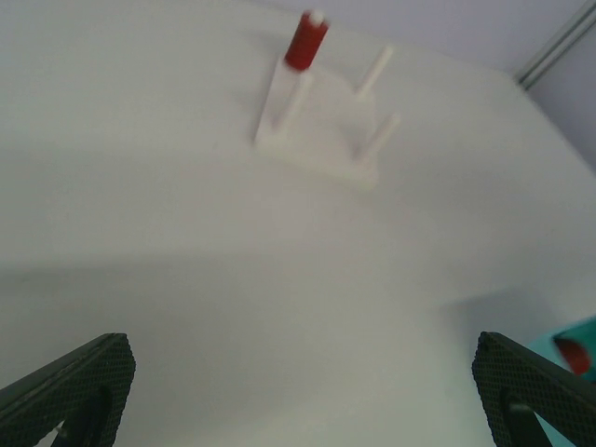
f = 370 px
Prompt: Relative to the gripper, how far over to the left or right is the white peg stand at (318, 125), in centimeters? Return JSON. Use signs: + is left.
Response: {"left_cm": -1.9}

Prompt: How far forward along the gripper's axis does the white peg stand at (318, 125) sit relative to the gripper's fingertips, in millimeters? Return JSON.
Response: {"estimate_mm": 286}

